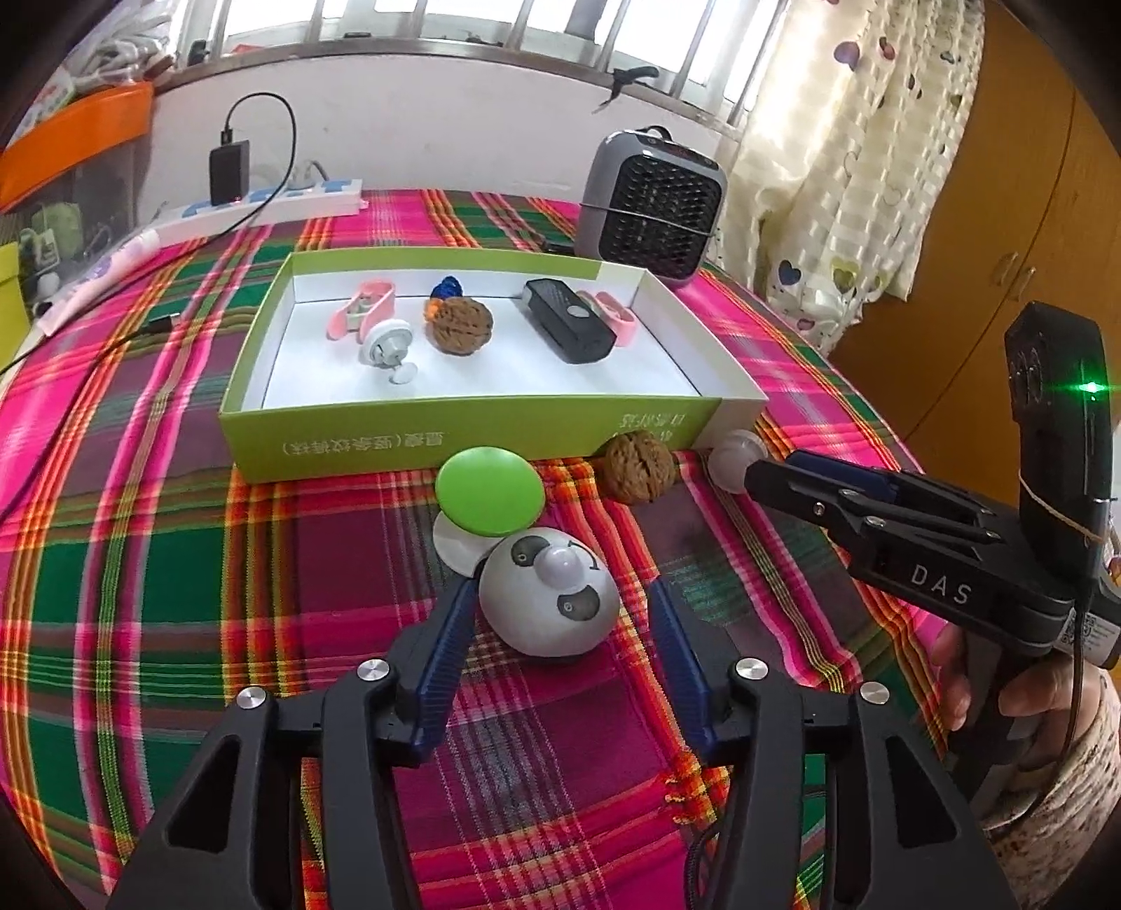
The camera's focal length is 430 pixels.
* **true width of the green round cap:** 1.3 in
* **more remote of the green box @ (675, 383) and the white panda-faced toy:** the green box
